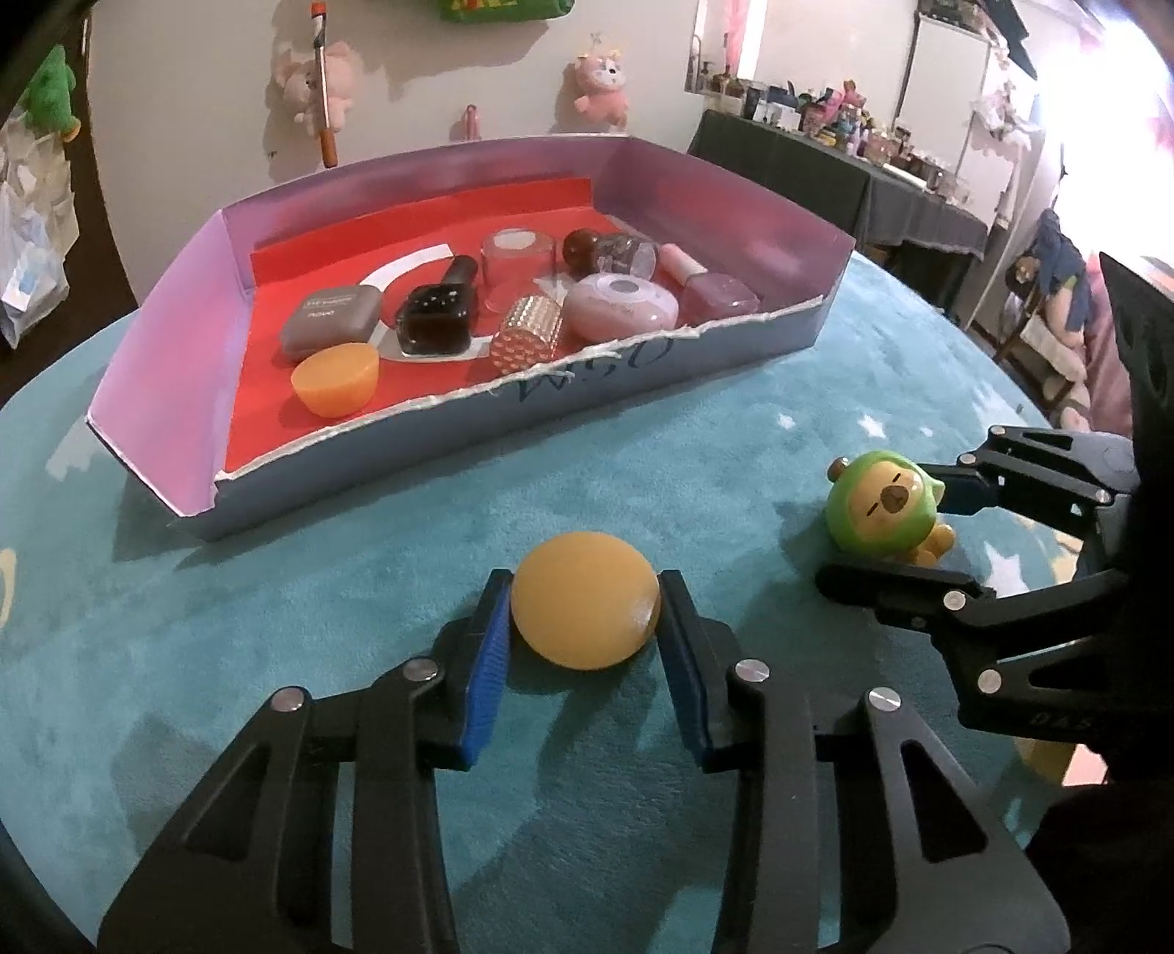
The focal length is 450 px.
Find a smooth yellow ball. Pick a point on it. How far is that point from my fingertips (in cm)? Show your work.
Where the fingertips would meet: pixel (582, 586), depth ≈ 13.1 cm
Smooth yellow ball: pixel (585, 597), depth ≈ 10.5 cm
Ahead = object depth − fingertip depth = 10.5 − 13.1 = -2.6 cm
Right of the fingertips ≈ 0.1 cm
Down from the fingertips ≈ -0.4 cm
Total distance = √(ahead² + right² + down²) = √((-2.6)² + 0.1² + (-0.4)²) = 2.6 cm
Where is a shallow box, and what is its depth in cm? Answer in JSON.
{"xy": [800, 253], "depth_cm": 20.8}
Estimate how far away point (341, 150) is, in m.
0.81
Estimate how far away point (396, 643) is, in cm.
11.3
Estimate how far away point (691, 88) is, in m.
1.04
